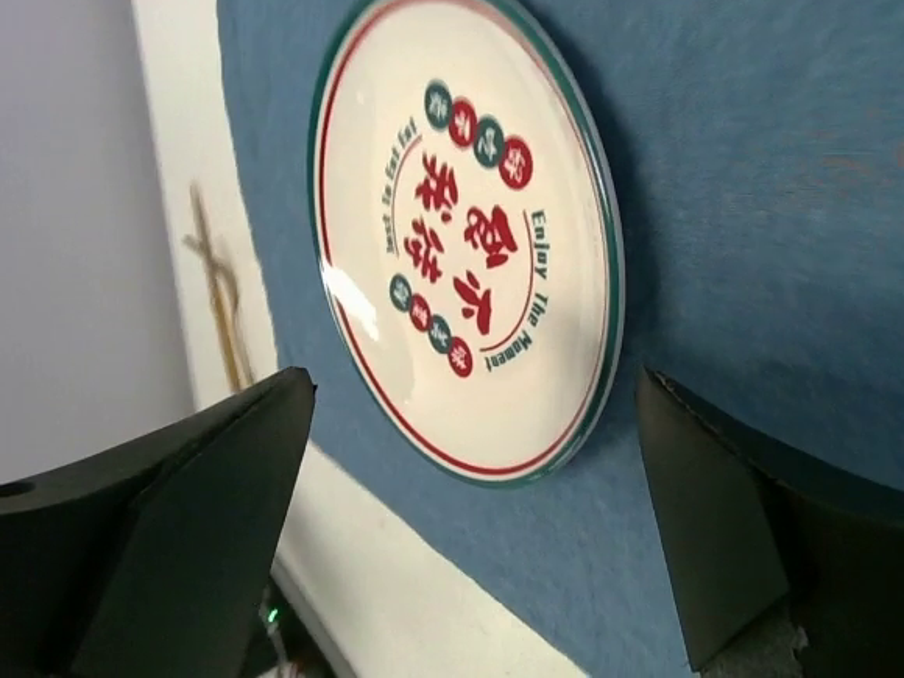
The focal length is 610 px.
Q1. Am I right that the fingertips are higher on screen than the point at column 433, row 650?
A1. yes

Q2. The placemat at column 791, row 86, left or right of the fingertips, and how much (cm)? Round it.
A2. 8 centimeters right

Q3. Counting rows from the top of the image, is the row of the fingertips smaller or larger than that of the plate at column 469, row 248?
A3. larger

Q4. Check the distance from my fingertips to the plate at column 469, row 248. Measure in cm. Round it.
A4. approx. 11 centimeters

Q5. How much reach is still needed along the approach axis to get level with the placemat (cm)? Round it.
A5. approx. 5 centimeters

